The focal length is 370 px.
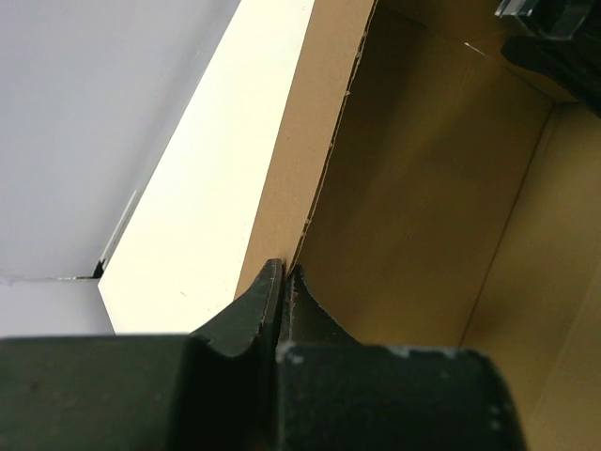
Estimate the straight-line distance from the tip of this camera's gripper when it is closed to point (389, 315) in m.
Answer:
0.099

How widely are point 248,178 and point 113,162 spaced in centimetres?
26.6

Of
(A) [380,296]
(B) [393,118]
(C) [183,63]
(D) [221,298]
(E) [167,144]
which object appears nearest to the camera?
(B) [393,118]

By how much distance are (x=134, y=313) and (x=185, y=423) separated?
23.91 inches

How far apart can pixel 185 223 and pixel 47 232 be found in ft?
0.864

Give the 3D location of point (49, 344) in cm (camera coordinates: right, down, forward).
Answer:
(-2.3, 1.0, 3.3)

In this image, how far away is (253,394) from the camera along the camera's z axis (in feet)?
0.183

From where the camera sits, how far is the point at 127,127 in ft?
1.746

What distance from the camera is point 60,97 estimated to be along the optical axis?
1.490 ft

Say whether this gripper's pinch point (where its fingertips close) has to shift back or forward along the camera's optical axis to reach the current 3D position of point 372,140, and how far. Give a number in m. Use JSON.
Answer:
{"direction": "forward", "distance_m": 0.045}

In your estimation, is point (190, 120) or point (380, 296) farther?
point (190, 120)

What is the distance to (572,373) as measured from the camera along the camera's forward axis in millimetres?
191

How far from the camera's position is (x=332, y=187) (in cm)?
19.2

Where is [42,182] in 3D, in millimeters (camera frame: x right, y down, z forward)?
(-366, -67, 522)

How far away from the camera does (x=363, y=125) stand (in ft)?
0.627

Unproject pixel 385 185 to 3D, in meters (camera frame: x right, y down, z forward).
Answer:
(0.048, -0.024, 0.203)

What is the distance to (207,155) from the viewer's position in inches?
18.92

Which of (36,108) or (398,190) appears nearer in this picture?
(398,190)

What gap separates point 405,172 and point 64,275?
0.690 meters

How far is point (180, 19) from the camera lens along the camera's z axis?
46.7cm

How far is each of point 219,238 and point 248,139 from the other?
124 mm

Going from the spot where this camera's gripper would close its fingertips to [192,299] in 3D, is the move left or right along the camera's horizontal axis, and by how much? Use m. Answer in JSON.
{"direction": "left", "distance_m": 0.134}

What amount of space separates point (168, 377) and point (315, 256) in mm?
165

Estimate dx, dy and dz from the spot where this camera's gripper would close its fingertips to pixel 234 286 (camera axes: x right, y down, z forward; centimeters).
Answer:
(-7.0, 4.9, 28.2)

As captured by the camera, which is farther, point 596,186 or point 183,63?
point 183,63

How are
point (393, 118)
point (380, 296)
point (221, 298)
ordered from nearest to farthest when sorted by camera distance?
1. point (393, 118)
2. point (380, 296)
3. point (221, 298)

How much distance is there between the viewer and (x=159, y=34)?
18.32 inches
